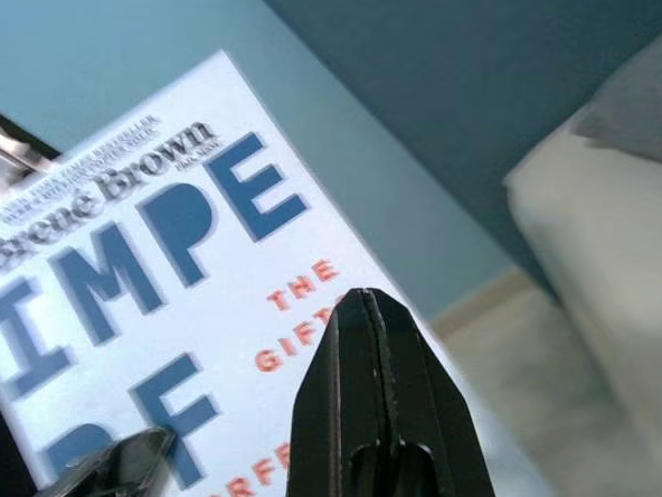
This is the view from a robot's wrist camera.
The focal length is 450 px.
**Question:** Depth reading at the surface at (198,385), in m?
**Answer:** 0.153 meters

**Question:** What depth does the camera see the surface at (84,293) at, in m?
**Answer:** 0.169 meters

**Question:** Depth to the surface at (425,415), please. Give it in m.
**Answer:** 0.071 meters

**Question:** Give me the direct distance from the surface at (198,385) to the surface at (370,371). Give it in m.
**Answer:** 0.093 meters

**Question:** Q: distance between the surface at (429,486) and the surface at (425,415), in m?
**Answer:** 0.010 meters

